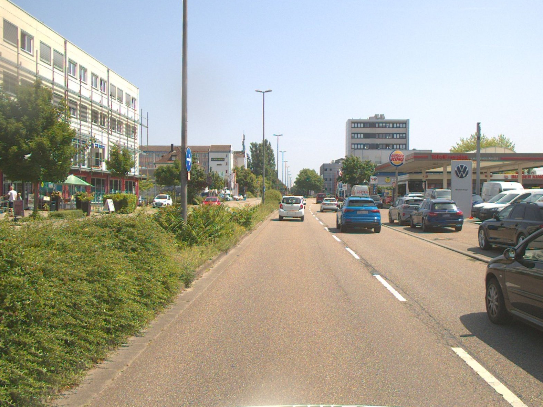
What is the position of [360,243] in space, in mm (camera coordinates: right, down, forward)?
(3177, 1350, 19815)

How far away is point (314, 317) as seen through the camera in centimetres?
732

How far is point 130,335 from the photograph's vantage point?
18.9 feet

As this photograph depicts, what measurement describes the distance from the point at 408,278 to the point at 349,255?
4083 millimetres

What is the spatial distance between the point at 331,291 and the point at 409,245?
10344 millimetres

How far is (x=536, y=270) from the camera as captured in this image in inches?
240

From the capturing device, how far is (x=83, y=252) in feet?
16.1

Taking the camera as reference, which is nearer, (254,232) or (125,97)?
(254,232)

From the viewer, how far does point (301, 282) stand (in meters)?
10.3

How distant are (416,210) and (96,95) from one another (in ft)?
128

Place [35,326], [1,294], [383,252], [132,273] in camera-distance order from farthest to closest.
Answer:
1. [383,252]
2. [132,273]
3. [35,326]
4. [1,294]

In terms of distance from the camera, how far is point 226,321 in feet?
23.0

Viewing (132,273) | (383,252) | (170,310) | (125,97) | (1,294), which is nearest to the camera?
(1,294)

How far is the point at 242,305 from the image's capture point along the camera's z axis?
8142mm

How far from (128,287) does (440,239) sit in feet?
59.4

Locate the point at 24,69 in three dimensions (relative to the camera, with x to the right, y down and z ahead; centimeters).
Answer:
(-1759, -915, 4036)

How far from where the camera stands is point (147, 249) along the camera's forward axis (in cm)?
673

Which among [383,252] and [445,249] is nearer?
[383,252]

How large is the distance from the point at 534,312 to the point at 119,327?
453cm

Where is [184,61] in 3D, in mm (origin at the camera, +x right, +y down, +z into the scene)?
(-2218, -3451, 14212)

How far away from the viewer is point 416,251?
55.9ft

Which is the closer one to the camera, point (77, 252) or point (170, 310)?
point (77, 252)

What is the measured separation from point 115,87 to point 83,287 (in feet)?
201
